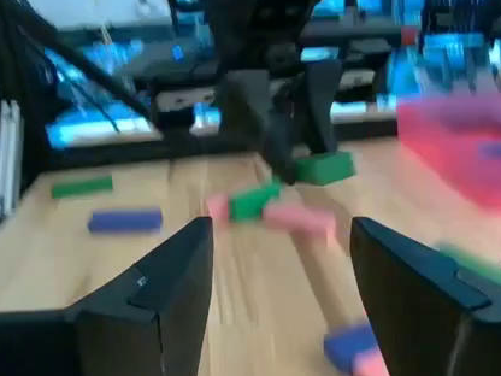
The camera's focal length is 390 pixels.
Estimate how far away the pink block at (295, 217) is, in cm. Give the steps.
Real span ≈ 7.7 cm
Endpoints: (265, 207), (335, 230)
Apparent span = √((335 - 265)² + (230 - 207)²) = 74 px
Distance = focal length · real span / apparent span = 390 · 7.7 / 74 = 40.6 cm
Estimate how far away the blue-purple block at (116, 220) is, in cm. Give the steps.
Real span ≈ 7.8 cm
Endpoints: (88, 221), (161, 220)
Apparent span = √((161 - 88)² + (221 - 220)²) = 73 px
Distance = focal length · real span / apparent span = 390 · 7.8 / 73 = 41.7 cm
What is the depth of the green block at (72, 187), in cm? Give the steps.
Real span ≈ 7.6 cm
Endpoints: (50, 191), (112, 182)
Apparent span = √((112 - 50)² + (191 - 182)²) = 63 px
Distance = focal length · real span / apparent span = 390 · 7.6 / 63 = 47.0 cm
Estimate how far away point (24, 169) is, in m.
0.55
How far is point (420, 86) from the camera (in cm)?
347.9
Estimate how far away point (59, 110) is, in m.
2.29
